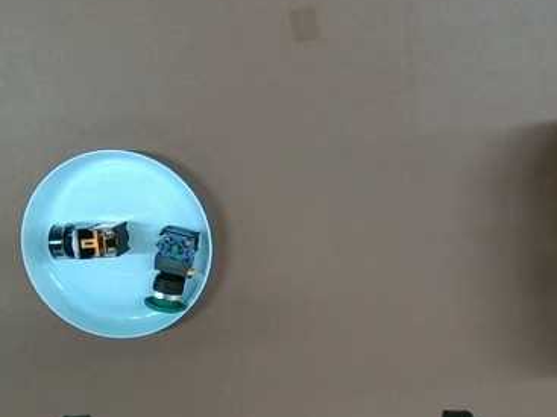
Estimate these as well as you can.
<question>Which side of the frame, right or left, holds the switch?</question>
<answer>left</answer>
<question>Suppose the switch and a cup placed at the exact middle of the image trade positions. Which way does the cup travel, left or right?</question>
<answer>left</answer>
